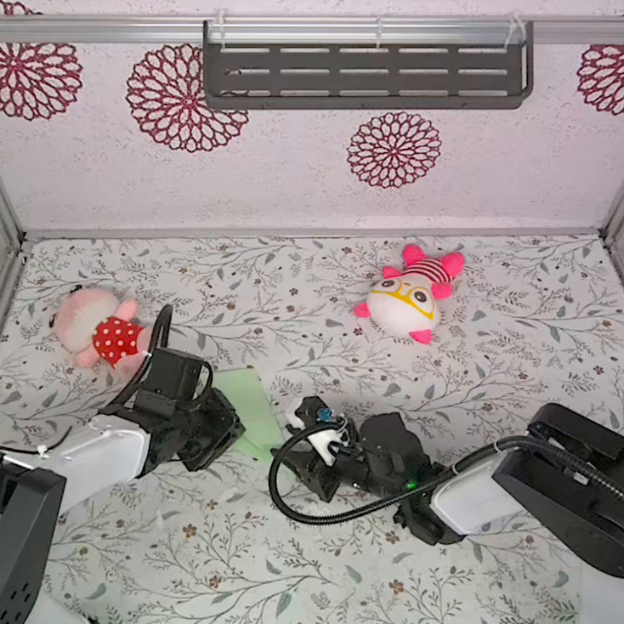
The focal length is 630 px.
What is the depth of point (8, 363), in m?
1.047
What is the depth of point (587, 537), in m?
0.505
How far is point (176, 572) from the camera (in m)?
0.842
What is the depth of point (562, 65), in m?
1.019
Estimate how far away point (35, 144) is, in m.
1.126
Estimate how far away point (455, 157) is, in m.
1.165
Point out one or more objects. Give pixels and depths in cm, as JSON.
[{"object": "white pink owl plush", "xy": [405, 301], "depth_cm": 104.0}]
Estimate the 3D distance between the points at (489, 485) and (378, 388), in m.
0.420
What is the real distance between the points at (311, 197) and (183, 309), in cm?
33.6
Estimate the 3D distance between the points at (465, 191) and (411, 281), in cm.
28.0
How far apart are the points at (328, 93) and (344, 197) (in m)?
0.308
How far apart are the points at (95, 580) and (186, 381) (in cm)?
30.9
